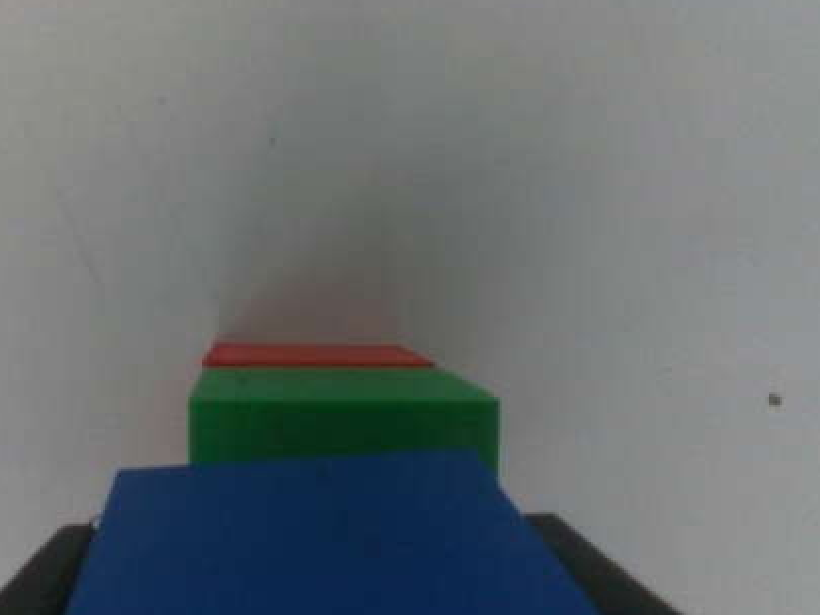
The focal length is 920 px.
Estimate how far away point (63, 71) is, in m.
0.236
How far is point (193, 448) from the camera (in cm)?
14.8
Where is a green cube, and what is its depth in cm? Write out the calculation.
Pixel: (343, 421)
Opposite edges: (190, 411), (496, 421)
Span in the image = √((496 - 190)² + (421 - 411)²) = 306 px
Physical span ≈ 5.2 cm
Depth = focal length × physical span / span in the image = 920 × 5.2 / 306 = 15.6 cm
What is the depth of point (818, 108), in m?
0.243
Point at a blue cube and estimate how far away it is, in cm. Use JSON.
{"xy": [326, 587], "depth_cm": 11.9}
